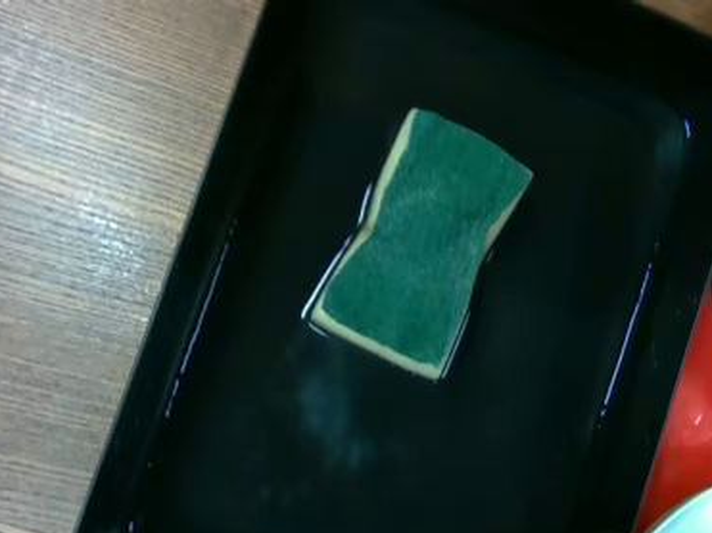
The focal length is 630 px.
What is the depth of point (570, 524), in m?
0.265
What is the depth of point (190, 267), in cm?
22.5
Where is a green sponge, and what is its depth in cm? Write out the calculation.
Pixel: (421, 240)
Edge pixels: (374, 351), (478, 135)
Apparent span = √((478 - 374)² + (351 - 135)²) = 240 px
Physical span ≈ 8.9 cm
Distance from the camera = focal length × physical span / apparent span = 630 × 8.9 / 240 = 23.4 cm
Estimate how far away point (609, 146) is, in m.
0.271
